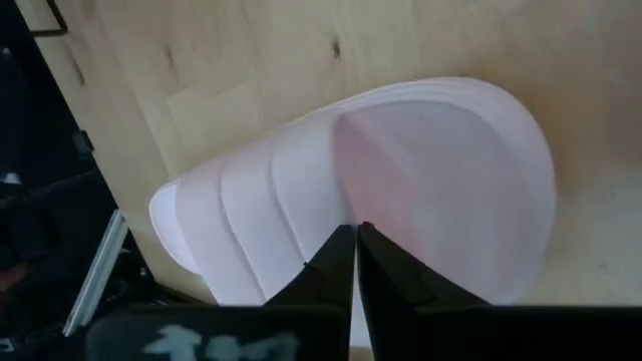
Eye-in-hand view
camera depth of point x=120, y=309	0.400 meters
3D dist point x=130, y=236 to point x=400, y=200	0.414 meters
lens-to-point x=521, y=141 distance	0.100 meters
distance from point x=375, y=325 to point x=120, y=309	0.431 meters
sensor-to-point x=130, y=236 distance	0.421 meters
